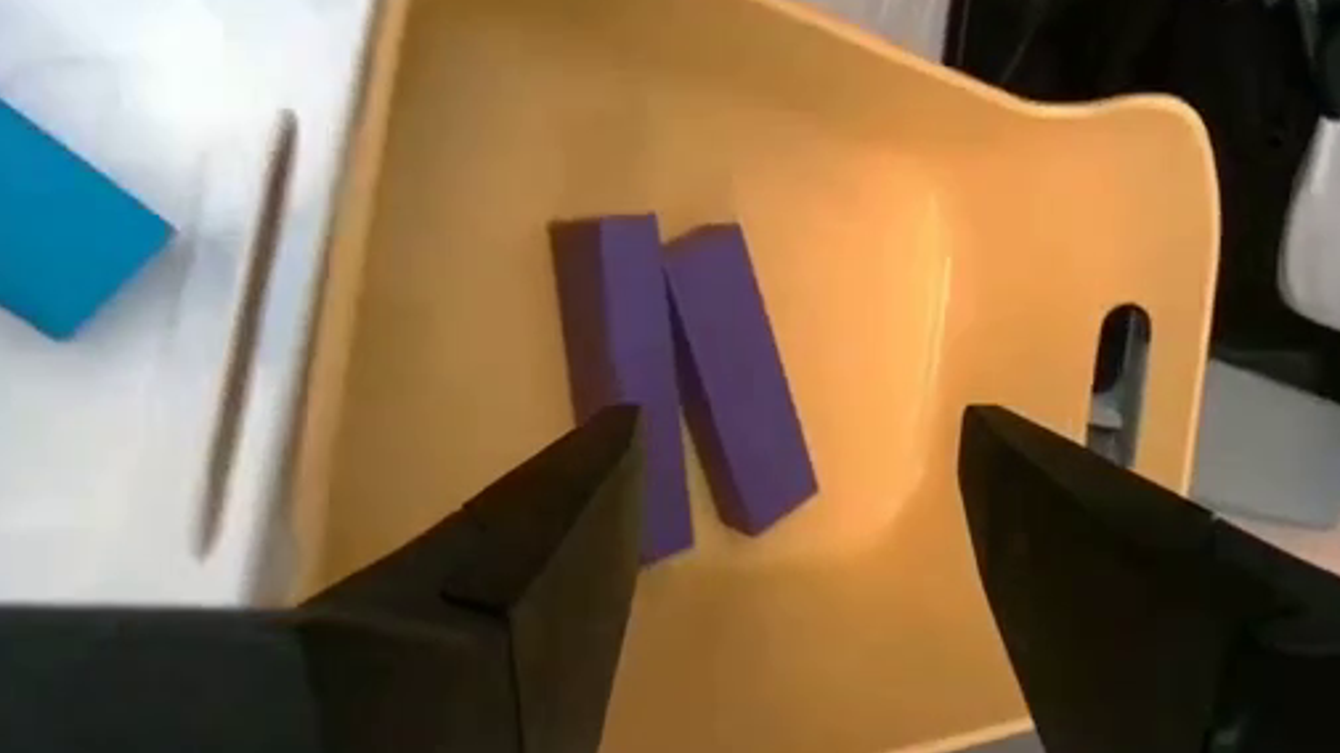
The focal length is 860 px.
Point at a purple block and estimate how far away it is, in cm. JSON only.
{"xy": [738, 406], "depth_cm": 20.1}
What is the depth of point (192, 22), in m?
0.145
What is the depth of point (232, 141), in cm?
14.7
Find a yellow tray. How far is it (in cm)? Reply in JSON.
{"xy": [603, 80], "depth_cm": 19.1}
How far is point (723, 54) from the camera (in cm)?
18.2
